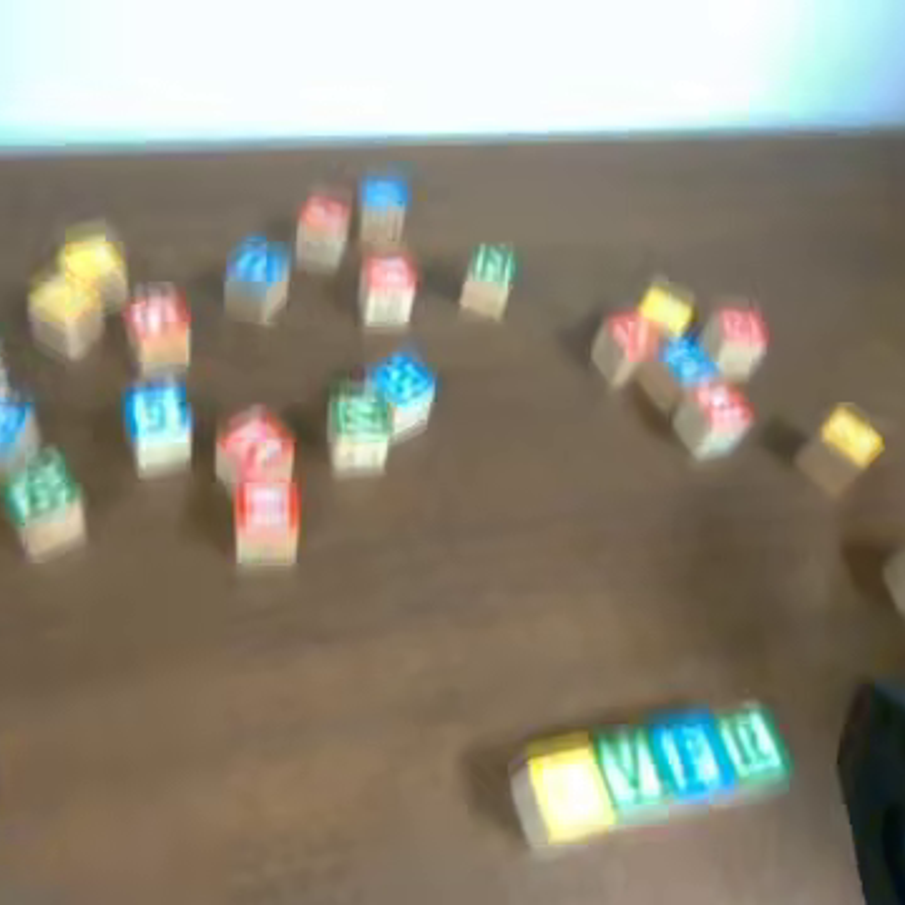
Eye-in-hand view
Q1. In the end effector frame, what up/down move lines me up with the yellow block @ 564,767?
(A) down: 20.5 cm
(B) up: 20.5 cm
A1. A

Q2. Must the end effector translate rightward to align with the yellow block @ 564,767?
(A) Yes
(B) No
A2. A

Q3. How far is the yellow block @ 564,767 from me, looking through this camera?
(A) 35.2 cm
(B) 66.2 cm
(C) 18.8 cm
(D) 124.3 cm
A3. A

